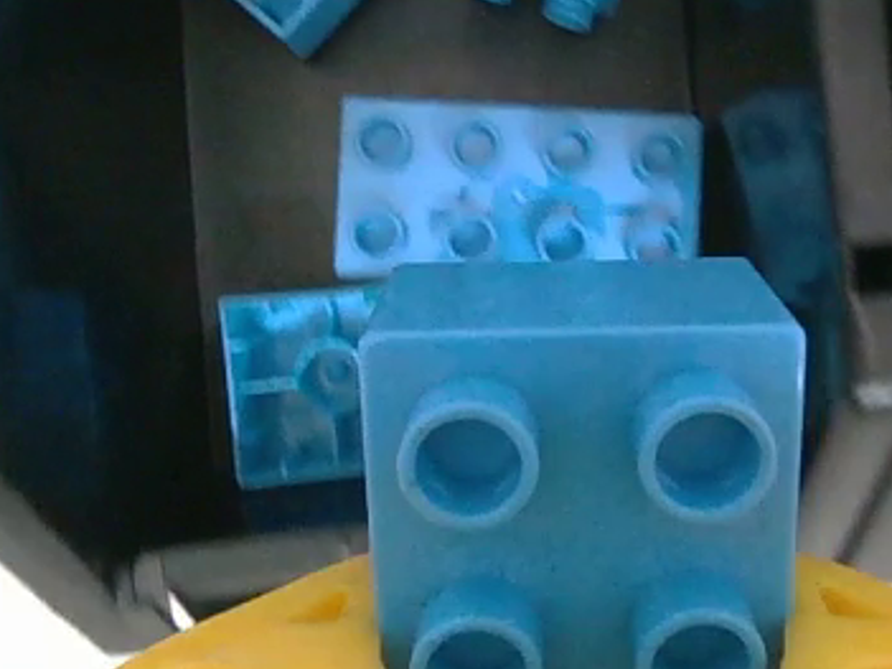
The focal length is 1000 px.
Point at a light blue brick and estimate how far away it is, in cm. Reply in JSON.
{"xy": [580, 426], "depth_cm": 6.8}
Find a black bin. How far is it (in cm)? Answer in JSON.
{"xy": [118, 151], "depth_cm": 16.0}
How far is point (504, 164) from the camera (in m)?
0.176
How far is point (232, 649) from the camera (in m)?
0.074
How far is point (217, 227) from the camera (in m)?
0.192
